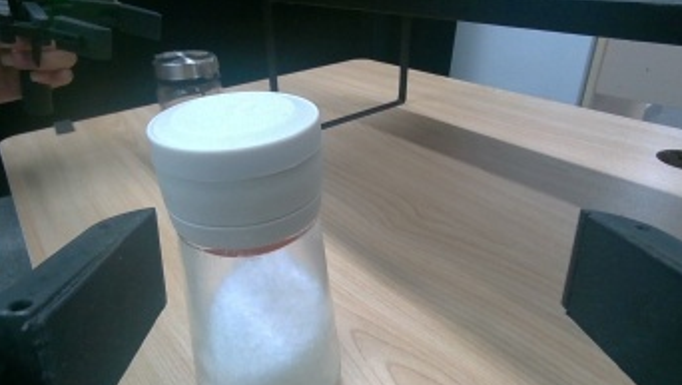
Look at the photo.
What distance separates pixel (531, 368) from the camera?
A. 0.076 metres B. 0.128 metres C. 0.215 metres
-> C
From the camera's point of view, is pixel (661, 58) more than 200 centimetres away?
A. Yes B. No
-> B
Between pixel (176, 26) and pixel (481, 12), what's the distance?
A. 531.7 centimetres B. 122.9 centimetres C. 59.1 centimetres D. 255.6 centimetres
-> B
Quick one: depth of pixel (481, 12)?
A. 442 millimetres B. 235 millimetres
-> B
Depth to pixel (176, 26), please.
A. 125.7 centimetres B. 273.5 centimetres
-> A
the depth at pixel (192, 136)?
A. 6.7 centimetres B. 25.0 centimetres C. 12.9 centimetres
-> C
